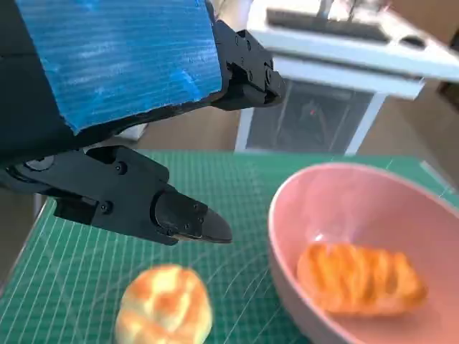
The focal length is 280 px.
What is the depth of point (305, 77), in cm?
102.0
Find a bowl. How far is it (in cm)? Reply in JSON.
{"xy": [315, 208], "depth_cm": 29.9}
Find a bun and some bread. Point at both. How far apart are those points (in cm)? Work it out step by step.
Bun: at (163, 312), depth: about 20.4 cm
Bread: at (359, 279), depth: about 23.8 cm
Gap in the image plane: about 16.0 cm
Depth gap = 23.8 - 20.4 = 3.4 cm
Straight-line distance = sqrt(gap in the image plane^2 + depth gap^2) = sqrt(16.0^2 + 3.4^2) = 16.4 cm
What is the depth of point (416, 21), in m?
3.132
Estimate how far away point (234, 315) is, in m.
0.252
